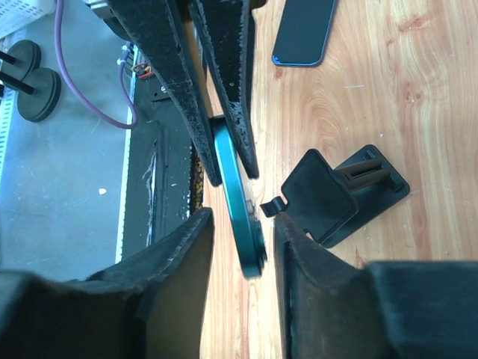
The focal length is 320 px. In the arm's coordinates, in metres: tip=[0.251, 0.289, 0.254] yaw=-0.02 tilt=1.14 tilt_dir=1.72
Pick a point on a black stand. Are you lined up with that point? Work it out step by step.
Black stand: pixel (338, 197)
Spot straight below the gripper: (326, 239)
Gap right in the picture ≈ 0.028 m
Gap up in the picture ≈ 0.029 m
Picture right, in the arm's axes = (cos(yaw), sin(yaw)) = (cos(-0.02), sin(-0.02)) = (1.000, -0.020)
Picture up, in the arm's axes = (-sin(yaw), cos(yaw)) = (0.020, 1.000)
Move = gap right * picture right + gap up * picture up = 0.028 * (1.000, -0.020) + 0.029 * (0.020, 1.000) = (0.029, 0.028) m
New position = tip + move = (0.251, 0.289) + (0.029, 0.028) = (0.280, 0.317) m
Length of the move = sqrt(0.029^2 + 0.028^2) = 0.040 m
Lined up (within 0.02 m)? 0.040 >= 0.02, so no
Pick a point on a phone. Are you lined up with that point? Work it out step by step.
Phone: pixel (308, 14)
Spot straight below the gripper: (326, 239)
Gap right in the picture ≈ -0.007 m
Gap up in the picture ≈ 0.295 m
Picture right, in the arm's axes = (cos(yaw), sin(yaw)) = (cos(-0.02), sin(-0.02)) = (1.000, -0.020)
Picture up, in the arm's axes = (-sin(yaw), cos(yaw)) = (0.020, 1.000)
Move = gap right * picture right + gap up * picture up = -0.007 * (1.000, -0.020) + 0.295 * (0.020, 1.000) = (-0.001, 0.295) m
New position = tip + move = (0.251, 0.289) + (-0.001, 0.295) = (0.250, 0.584) m
Length of the move = sqrt((-0.001)^2 + 0.295^2) = 0.295 m
Lined up (within 0.02 m)? 0.295 >= 0.02, so no
